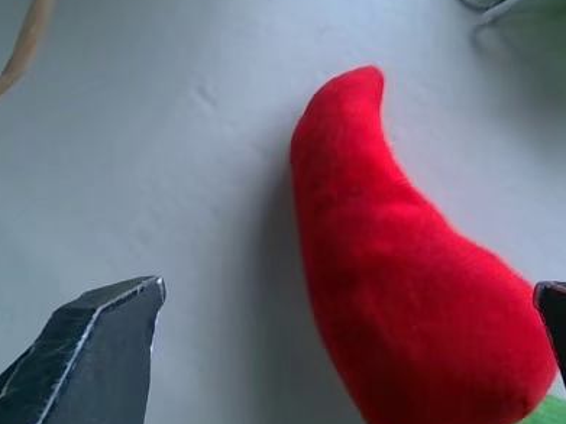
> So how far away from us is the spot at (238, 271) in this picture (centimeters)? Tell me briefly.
The camera sees the spot at (238, 271) at a depth of 18.0cm.
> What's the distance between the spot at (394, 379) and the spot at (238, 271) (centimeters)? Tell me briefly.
The spot at (394, 379) and the spot at (238, 271) are 6.9cm apart.
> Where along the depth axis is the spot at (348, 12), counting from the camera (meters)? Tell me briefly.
The spot at (348, 12) appears at a camera distance of 0.204m.
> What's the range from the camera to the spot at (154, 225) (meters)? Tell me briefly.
The spot at (154, 225) has a depth from the camera of 0.187m.
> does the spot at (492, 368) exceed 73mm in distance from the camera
Yes.
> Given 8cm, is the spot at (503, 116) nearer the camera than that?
No.
